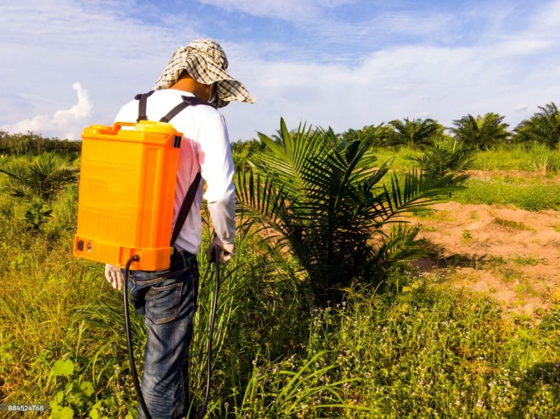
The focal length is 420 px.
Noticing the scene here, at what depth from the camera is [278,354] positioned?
276 cm

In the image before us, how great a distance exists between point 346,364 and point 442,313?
1.01 meters

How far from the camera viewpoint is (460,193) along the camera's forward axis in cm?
782

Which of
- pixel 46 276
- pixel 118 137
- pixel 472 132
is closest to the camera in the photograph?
pixel 118 137

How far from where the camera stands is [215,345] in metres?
2.50

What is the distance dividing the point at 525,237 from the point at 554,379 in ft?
10.5

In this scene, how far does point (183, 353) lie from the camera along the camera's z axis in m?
1.76

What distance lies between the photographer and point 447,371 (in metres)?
2.66

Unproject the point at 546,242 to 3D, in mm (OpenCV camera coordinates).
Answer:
(3242, 400, 5148)

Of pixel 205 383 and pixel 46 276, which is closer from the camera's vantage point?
pixel 205 383

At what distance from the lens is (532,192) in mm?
7578

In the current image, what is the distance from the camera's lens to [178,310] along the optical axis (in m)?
1.71

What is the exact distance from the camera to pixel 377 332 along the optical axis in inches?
112

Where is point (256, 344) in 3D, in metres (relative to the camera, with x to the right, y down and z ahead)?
(-0.15, 0.88, 2.74)

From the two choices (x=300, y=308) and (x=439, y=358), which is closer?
(x=439, y=358)

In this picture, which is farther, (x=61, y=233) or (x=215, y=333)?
(x=61, y=233)

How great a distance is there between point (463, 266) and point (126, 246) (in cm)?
388

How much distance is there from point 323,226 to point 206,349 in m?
1.37

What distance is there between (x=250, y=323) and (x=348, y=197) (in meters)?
1.19

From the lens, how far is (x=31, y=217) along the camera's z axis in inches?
196

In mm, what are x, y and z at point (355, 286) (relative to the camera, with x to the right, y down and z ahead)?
(616, 624, 3428)

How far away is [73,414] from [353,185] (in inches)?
99.3

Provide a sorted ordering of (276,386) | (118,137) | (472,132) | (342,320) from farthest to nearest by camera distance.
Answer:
(472,132) → (342,320) → (276,386) → (118,137)
